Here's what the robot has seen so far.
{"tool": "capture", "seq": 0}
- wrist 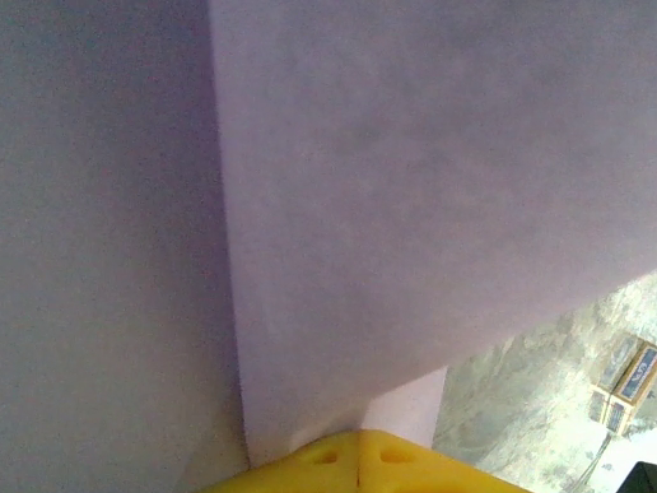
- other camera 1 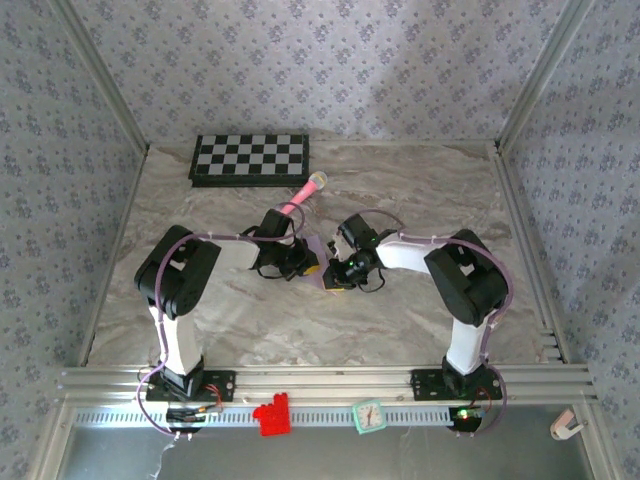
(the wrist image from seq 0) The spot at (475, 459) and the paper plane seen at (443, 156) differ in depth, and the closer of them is the paper plane seen at (443, 156).
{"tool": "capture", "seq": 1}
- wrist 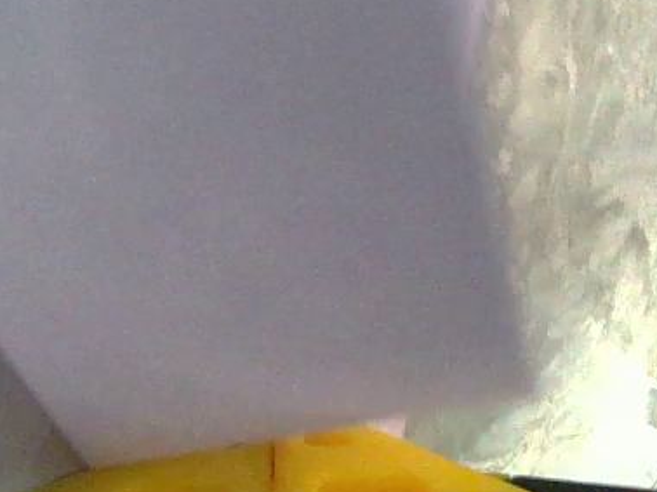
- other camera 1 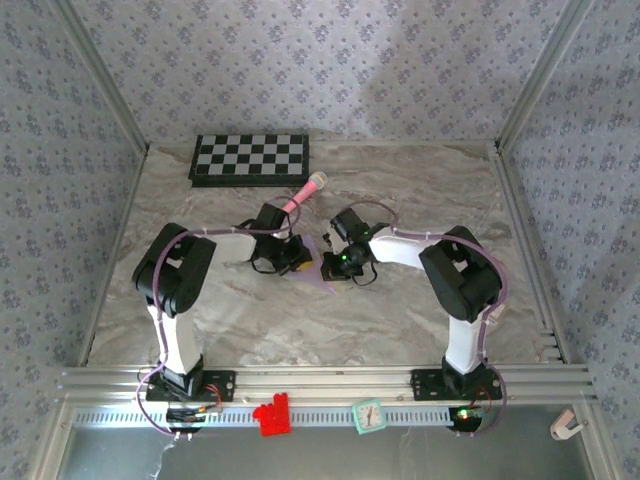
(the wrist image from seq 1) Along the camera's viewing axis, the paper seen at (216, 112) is 59 mm out.
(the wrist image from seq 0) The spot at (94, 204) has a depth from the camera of 43 mm.
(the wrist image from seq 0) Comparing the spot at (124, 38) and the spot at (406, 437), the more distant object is the spot at (406, 437).
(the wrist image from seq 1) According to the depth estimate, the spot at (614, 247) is 187 mm from the camera.
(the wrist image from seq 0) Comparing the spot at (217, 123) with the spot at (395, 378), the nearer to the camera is the spot at (217, 123).
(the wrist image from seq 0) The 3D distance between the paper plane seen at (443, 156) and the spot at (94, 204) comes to 35 mm.
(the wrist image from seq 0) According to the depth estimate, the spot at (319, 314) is 62 mm from the camera.
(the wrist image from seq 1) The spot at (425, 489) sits 71 mm from the camera.
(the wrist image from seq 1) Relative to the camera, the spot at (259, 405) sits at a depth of 81 mm.
